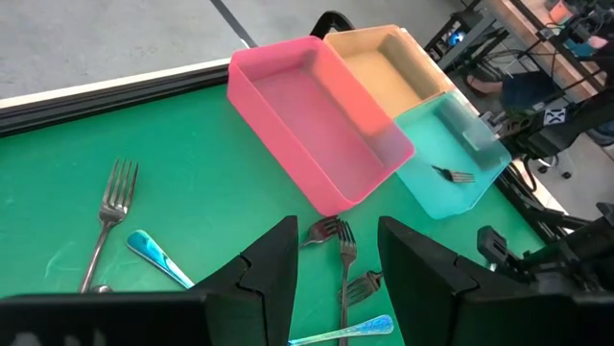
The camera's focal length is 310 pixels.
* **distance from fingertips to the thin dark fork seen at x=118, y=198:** 29.2 centimetres
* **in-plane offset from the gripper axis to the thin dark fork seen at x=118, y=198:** left 20.7 centimetres / down 7.4 centimetres
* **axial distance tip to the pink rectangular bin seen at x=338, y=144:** 39.9 centimetres
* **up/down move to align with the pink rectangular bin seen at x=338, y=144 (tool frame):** down 7.0 centimetres
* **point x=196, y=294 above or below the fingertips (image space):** below
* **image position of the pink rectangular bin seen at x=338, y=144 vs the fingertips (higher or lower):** higher
